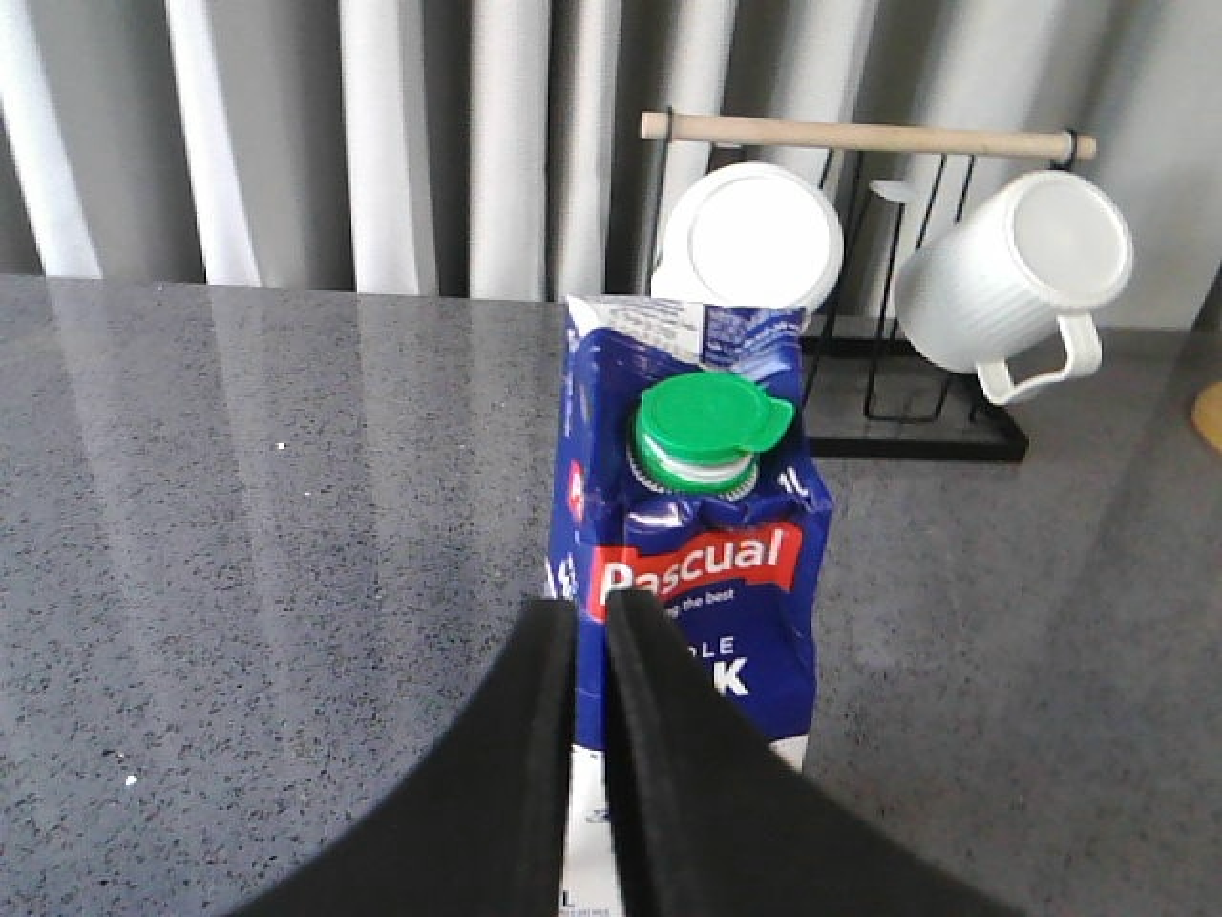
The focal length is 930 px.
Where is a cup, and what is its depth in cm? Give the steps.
Pixel: (1041, 256)
Endpoints: (970, 216), (1086, 373)
Size in pixels = sqrt((1086 - 970)^2 + (373 - 216)^2) = 195 px
Actual size ≈ 9.6 cm
Distance from the camera = focal length * actual size / size in pixels = 930 * 9.6 / 195 = 45.8 cm
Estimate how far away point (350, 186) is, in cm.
65.0
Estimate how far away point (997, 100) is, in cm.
62.7
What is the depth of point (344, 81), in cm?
61.0
